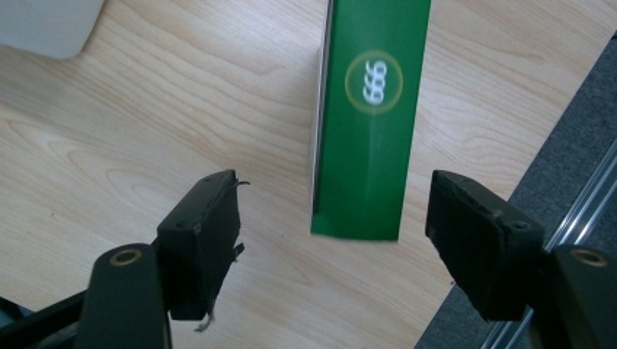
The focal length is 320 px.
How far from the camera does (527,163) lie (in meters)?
0.24

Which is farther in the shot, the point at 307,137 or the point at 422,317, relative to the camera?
the point at 422,317

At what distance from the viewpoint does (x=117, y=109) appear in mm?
224

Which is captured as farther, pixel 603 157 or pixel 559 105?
pixel 603 157

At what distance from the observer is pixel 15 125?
223 mm

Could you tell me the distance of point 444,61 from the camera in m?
0.23

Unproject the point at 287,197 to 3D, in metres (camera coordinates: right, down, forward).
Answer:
(-0.015, 0.017, 0.236)

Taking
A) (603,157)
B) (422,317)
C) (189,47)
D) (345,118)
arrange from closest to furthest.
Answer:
(345,118)
(189,47)
(422,317)
(603,157)

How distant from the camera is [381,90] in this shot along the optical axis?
0.09 metres

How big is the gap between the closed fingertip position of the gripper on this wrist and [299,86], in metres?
0.13

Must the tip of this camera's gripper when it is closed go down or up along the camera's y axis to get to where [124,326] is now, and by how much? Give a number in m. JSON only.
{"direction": "down", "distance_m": 0.018}

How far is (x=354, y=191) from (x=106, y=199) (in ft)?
0.71

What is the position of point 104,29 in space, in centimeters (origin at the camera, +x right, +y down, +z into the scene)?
(-14.0, -9.9, 21.6)

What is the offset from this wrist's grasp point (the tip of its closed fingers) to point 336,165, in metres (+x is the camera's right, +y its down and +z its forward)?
(-0.001, -0.009, -0.022)

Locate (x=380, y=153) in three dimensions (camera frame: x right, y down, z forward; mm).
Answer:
(21, -6, 90)

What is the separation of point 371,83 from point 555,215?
114.2 centimetres

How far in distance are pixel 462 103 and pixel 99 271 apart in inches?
9.38

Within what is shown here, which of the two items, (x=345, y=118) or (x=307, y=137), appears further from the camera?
(x=307, y=137)

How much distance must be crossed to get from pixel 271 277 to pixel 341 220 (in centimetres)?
16.9

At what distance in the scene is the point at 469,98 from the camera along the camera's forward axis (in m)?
0.23

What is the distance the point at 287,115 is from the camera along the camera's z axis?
0.23 meters

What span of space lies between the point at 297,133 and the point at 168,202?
4.29 inches

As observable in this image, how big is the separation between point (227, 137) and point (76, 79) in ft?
0.37

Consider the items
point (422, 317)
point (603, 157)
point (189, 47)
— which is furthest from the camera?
point (603, 157)

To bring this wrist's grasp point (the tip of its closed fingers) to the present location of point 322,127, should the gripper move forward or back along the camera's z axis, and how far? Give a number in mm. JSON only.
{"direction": "back", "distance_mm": 22}

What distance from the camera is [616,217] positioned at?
949 mm

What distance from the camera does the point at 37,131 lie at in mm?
224
